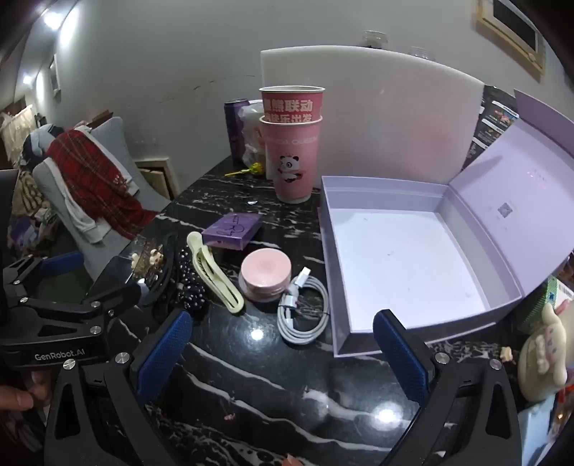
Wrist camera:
Would you say the spot at pixel (155,359) or the spot at pixel (260,247) is farther from the camera?
Answer: spot at pixel (260,247)
Would you say the spot at pixel (300,398) or the spot at pixel (162,258) is farther from the camera?
Answer: spot at pixel (162,258)
Would you say the spot at pixel (245,151) or the spot at pixel (346,209) is farther from the camera?
Answer: spot at pixel (245,151)
The spot at pixel (300,398) to the spot at pixel (155,359), how far in centimetres? A rough figure will do.
Answer: 14
